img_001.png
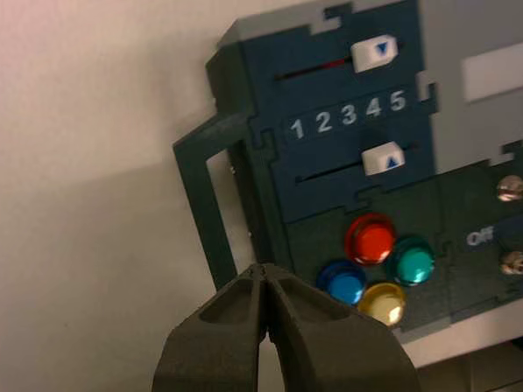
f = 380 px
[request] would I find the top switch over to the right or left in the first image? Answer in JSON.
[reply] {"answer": "right"}
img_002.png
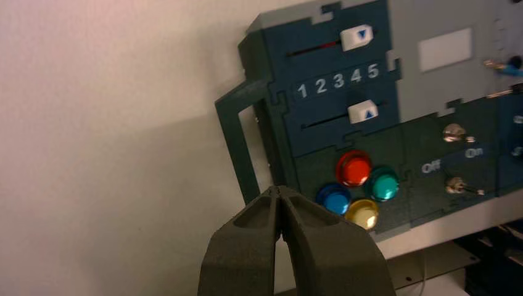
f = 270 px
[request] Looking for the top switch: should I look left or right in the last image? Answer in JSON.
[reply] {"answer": "right"}
